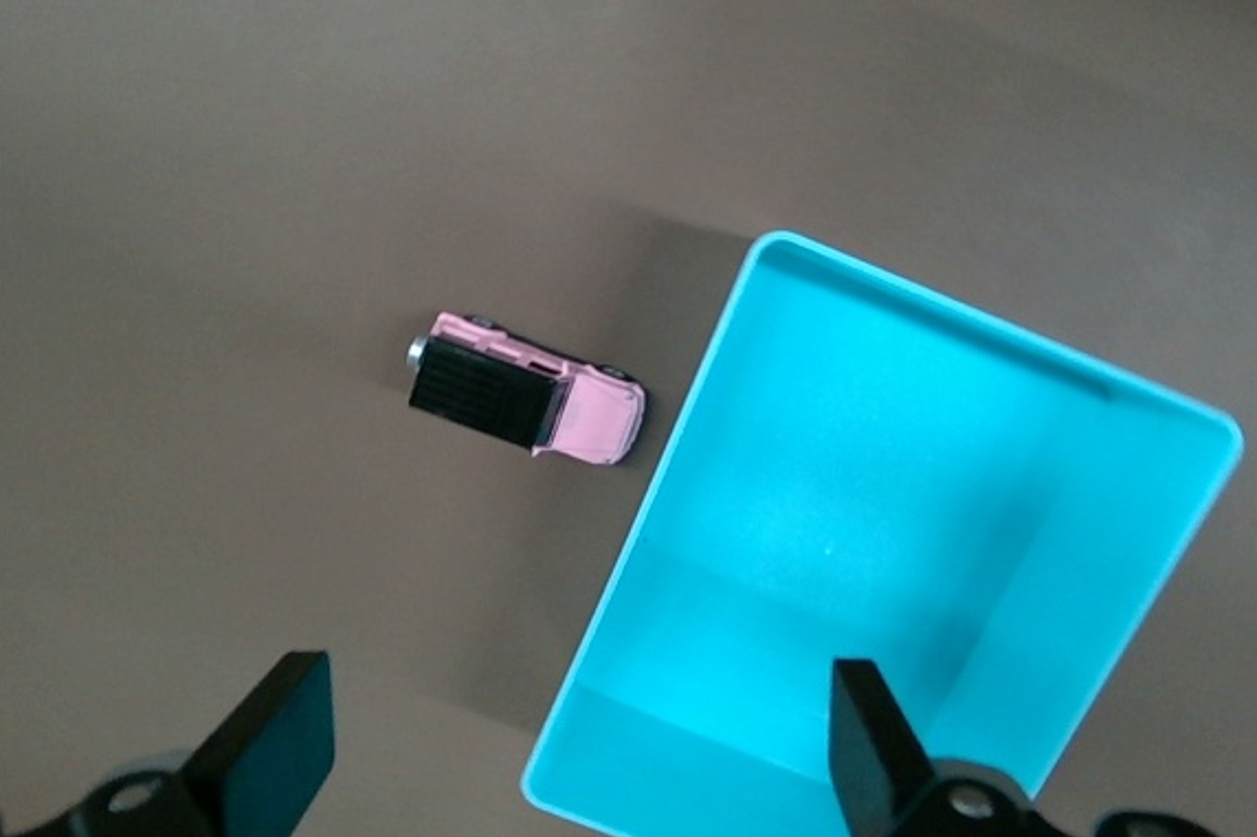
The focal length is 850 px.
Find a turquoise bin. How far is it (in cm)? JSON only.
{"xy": [906, 482], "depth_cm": 49.6}
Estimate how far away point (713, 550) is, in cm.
51.2
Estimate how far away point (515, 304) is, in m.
0.492
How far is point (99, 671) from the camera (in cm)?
55.1
